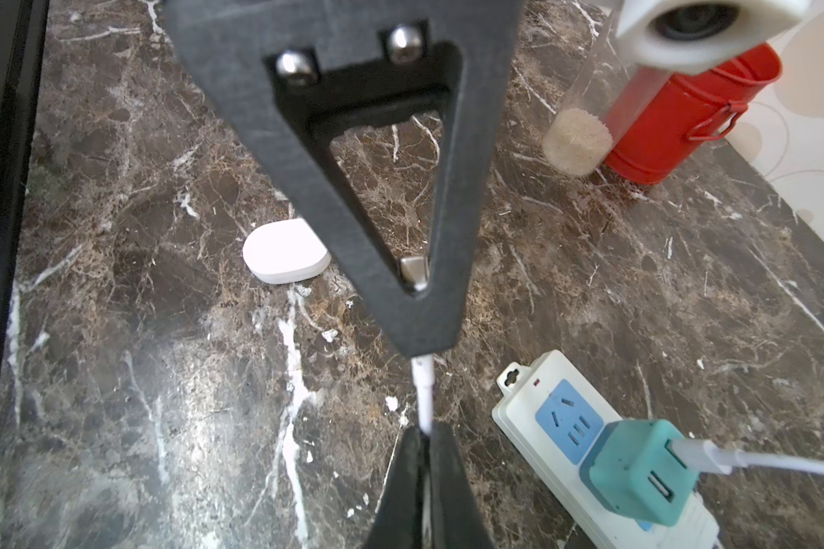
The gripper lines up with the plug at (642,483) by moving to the right.
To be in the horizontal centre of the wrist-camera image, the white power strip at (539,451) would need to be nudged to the left.
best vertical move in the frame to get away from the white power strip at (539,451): up
